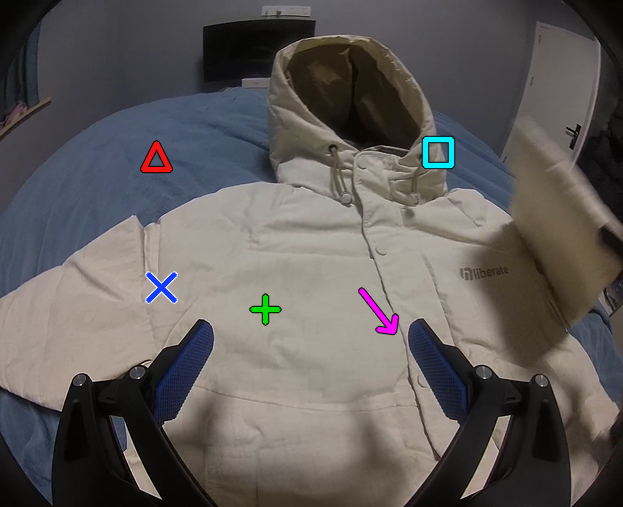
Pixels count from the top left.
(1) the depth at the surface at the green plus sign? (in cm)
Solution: Around 19.6 cm.
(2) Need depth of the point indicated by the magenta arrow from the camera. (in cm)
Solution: Around 20.1 cm.
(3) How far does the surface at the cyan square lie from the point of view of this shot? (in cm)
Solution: Around 27.8 cm.
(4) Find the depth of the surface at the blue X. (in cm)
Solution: Around 18.6 cm.
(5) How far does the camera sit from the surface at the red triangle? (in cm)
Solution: Around 37.4 cm.
